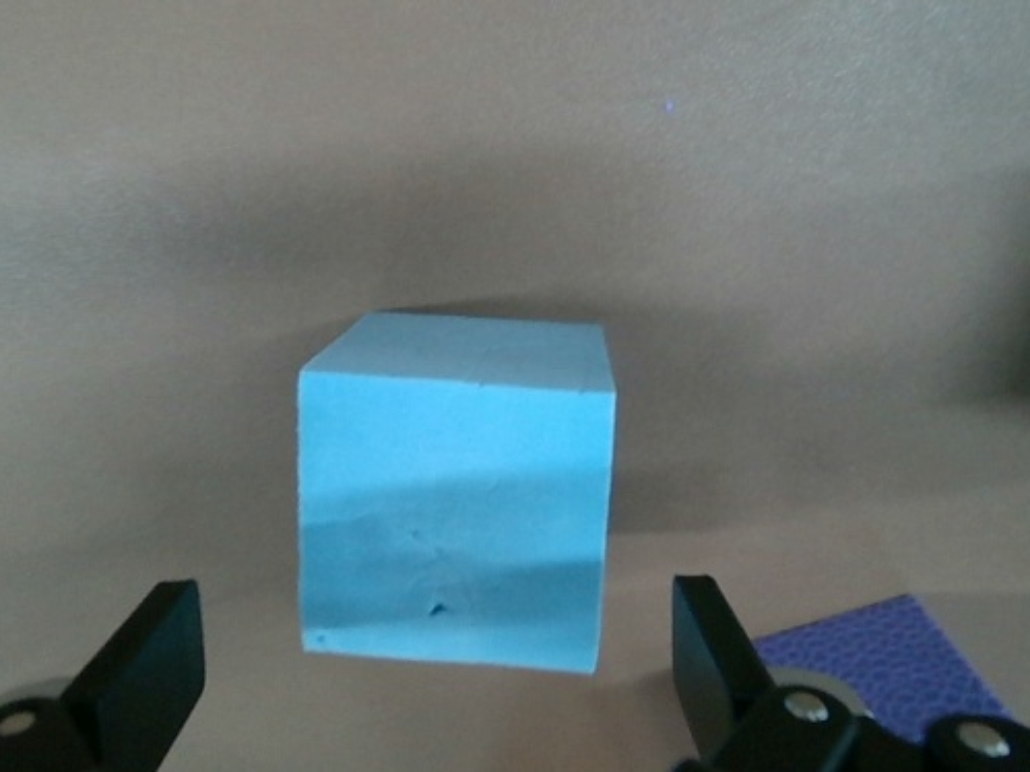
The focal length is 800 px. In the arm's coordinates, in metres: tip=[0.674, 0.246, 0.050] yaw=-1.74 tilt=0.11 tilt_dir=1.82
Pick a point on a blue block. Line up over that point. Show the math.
Blue block: at (457, 494)
Where the gripper would land: (437, 591)
Error right in the image ~ 0.006 m
Error up in the image ~ 0.028 m
Image right, in the arm's axes = (cos(yaw), sin(yaw)) = (cos(-1.74), sin(-1.74)) = (-0.168, -0.986)
Image up, in the arm's axes = (-sin(yaw), cos(yaw)) = (0.986, -0.168)
Move = error right * image right + error up * image up = 0.006 * (-0.168, -0.986) + 0.028 * (0.986, -0.168) = (0.027, -0.011) m
Target = tip + move = (0.674, 0.246) + (0.027, -0.011) = (0.701, 0.235) m
Distance to move = sqrt(0.027**2 + (-0.011)**2) = 0.029 m
Already lined up (within 0.02 m)? 0.029 >= 0.02, so no
